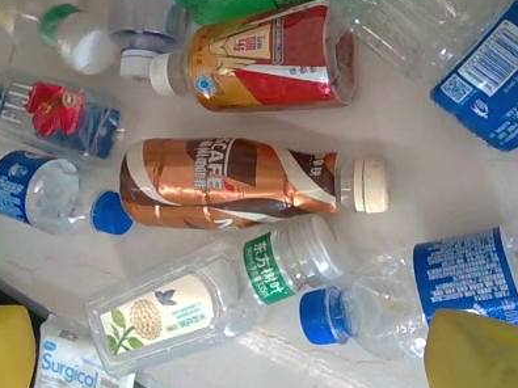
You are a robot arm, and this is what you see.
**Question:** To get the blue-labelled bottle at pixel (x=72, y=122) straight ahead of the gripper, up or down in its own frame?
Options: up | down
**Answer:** down

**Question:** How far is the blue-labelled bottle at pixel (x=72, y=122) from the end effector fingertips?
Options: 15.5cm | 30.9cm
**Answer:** 30.9cm

